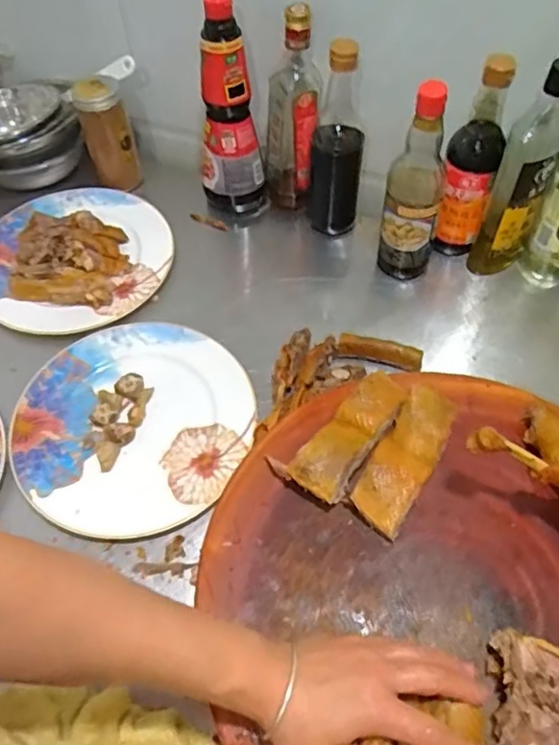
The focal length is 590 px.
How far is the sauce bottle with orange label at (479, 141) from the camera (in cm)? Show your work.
Edges: (503, 52), (441, 254)
Physical size ~ 24.6 cm
Apparent size = sqrt((503 - 441)**2 + (254 - 52)**2) = 211 px
Depth = focal length * physical size / apparent size = 590 * 24.6 / 211 = 68.8 cm
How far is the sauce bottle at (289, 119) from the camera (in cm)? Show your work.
Edges: (299, 2), (288, 209)
Physical size ~ 25.6 cm
Apparent size = sqrt((299 - 288)**2 + (209 - 2)**2) = 207 px
Depth = focal length * physical size / apparent size = 590 * 25.6 / 207 = 73.0 cm
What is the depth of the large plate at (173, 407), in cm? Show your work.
Edges: (8, 434), (253, 434)
Physical size ~ 26.5 cm
Apparent size = 253 - 8 = 245 px
Depth = focal length * physical size / apparent size = 590 * 26.5 / 245 = 63.8 cm
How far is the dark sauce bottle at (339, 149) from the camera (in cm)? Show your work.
Edges: (351, 38), (327, 235)
Physical size ~ 24.4 cm
Apparent size = sqrt((351 - 327)**2 + (235 - 38)**2) = 198 px
Depth = focal length * physical size / apparent size = 590 * 24.4 / 198 = 72.7 cm
